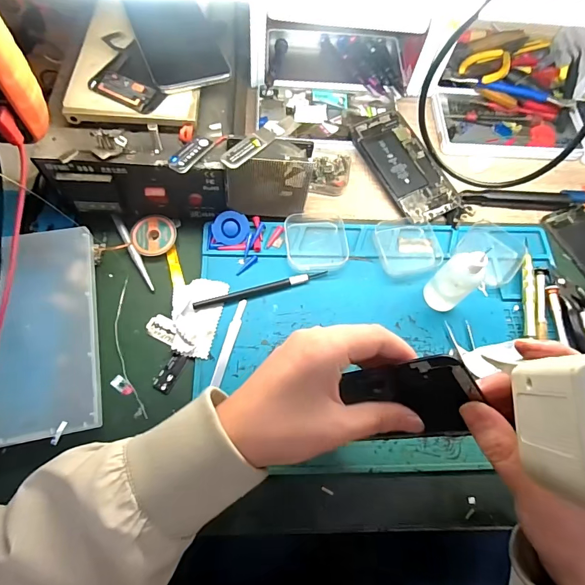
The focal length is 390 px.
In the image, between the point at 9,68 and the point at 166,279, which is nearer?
the point at 9,68

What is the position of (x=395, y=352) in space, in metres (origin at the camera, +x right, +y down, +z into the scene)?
(0.066, 0.039, 0.254)

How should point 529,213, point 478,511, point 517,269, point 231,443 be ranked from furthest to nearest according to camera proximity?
1. point 529,213
2. point 517,269
3. point 478,511
4. point 231,443

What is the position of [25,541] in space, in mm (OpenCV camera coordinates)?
(-147, 137, 207)

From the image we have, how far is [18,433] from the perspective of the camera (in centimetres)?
30.5

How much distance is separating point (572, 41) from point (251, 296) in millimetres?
540

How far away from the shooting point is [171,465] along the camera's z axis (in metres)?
0.225

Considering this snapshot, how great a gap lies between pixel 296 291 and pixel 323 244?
0.062 meters

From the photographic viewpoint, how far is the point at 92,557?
0.208 metres

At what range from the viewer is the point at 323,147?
47.2cm

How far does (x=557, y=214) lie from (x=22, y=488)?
1.862ft

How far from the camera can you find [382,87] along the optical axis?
0.501m

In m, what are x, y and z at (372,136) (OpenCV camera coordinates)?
(0.094, -0.184, 0.470)

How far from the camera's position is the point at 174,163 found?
331 mm

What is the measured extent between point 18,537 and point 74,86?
344mm

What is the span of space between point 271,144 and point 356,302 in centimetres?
17.1

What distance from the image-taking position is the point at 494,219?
0.459 m

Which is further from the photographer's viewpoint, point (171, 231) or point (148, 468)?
point (171, 231)

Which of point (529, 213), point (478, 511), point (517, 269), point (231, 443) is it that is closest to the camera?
point (231, 443)

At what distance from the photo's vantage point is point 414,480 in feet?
1.079

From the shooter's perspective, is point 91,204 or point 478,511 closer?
point 478,511

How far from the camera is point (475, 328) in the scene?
0.392m

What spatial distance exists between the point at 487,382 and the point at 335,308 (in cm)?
17.3
